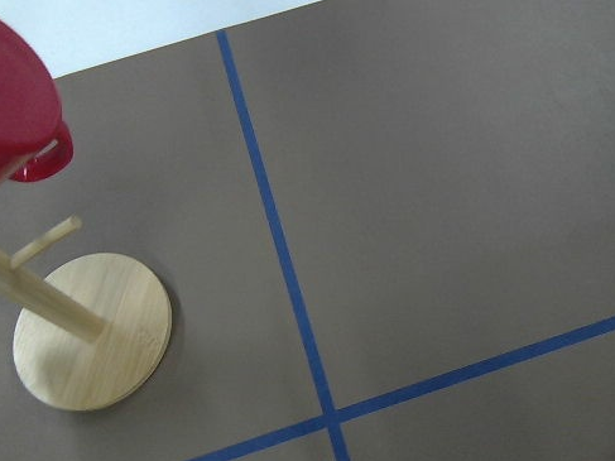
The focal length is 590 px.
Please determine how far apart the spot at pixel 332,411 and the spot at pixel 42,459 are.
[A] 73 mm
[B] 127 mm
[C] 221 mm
C
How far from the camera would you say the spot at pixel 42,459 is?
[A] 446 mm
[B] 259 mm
A
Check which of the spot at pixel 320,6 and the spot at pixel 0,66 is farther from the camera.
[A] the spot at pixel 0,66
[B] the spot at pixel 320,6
B
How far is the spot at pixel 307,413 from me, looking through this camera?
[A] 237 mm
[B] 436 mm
B
